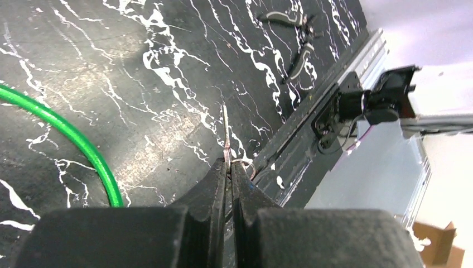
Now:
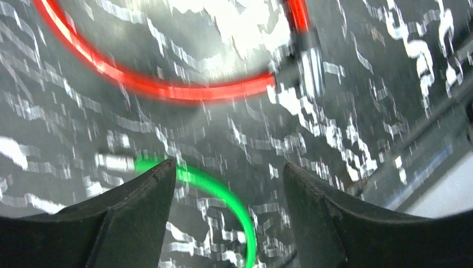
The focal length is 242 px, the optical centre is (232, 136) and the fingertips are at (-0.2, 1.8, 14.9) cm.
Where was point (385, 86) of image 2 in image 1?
[245, 88]
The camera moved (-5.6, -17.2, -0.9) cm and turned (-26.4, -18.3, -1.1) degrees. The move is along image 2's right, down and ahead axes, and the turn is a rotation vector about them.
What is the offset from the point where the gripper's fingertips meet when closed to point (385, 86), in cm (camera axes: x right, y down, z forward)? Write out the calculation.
Same point in image 1: (245, 88)
Lens distortion: small
Corrected for the turn = (245, 88) rotated by (26.4, 18.3, 1.1) degrees = (345, -62)
Shift in y = -62 - 86 = -148 px
Pixels from centre = -62 - 136 = -198 px
Depth = (focal length × move down - pixels from centre × move ahead) / shift = (242 × (-17.2) - (-198) × (-0.9)) / (-148) = (-4162.4 - 178.2) / (-148) = -4340.6 / (-148) = 29.3 cm
Right of the camera ≈ 18.8 cm
Down from the camera ≈ -6.1 cm
Offset = (right, down, depth) - fingertips = (18.8, -6.1, 29.3) - (-0.2, 1.8, 14.9) = (19.0, -7.9, 14.4) cm
Between the fingers? no
